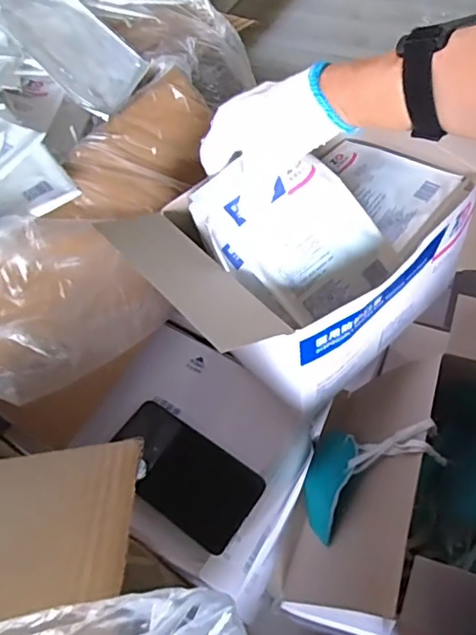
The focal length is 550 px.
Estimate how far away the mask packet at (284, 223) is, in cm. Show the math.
Edge pixels: (238, 158), (327, 276)
Real size parallel to the image plane ≈ 13.4 cm
Apparent size = √((327 − 238)² + (276 − 158)²) = 148 px
Depth = focal length × real size / apparent size = 550 × 13.4 / 148 = 49.8 cm
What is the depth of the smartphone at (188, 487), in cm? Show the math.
Edge pixels: (118, 431), (244, 521)
Real size parallel to the image plane ≈ 15.1 cm
Apparent size = √((244 − 118)² + (521 − 431)²) = 155 px
Depth = focal length × real size / apparent size = 550 × 15.1 / 155 = 53.6 cm
